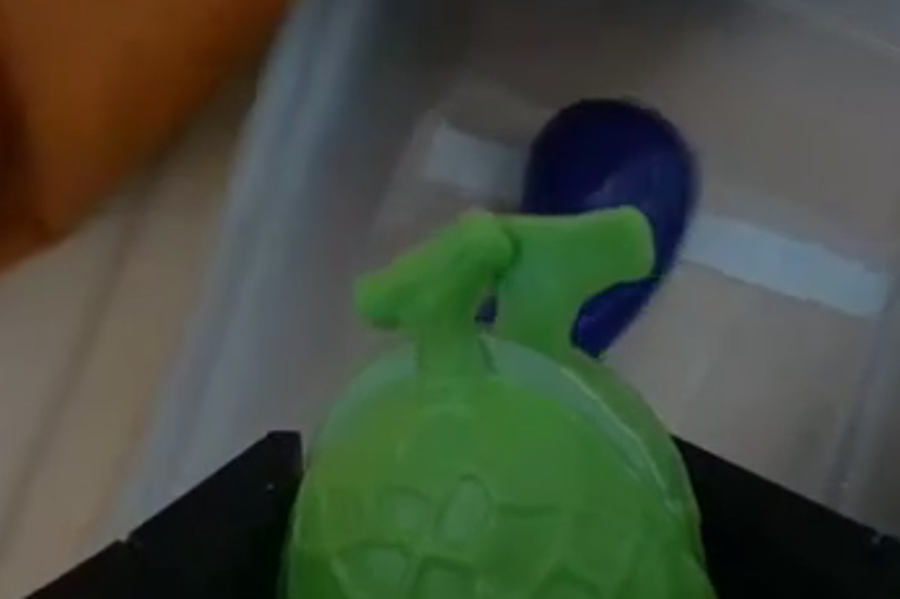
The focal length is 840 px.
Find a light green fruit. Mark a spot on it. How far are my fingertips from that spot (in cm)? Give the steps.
Where the fingertips would meet: pixel (475, 481), depth ≈ 11.0 cm
Light green fruit: pixel (509, 545), depth ≈ 7.1 cm
Forward = object depth - fingertip depth = 7.1 - 11.0 = -3.9 cm
Right of the fingertips ≈ -0.1 cm
Down from the fingertips ≈ -0.1 cm
Straight-line distance = √(forward² + right² + down²) = √((-3.9)² + (-0.1)² + (-0.1)²) = 3.9 cm
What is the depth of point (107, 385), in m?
0.183
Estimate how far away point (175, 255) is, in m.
0.182
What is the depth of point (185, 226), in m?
0.182
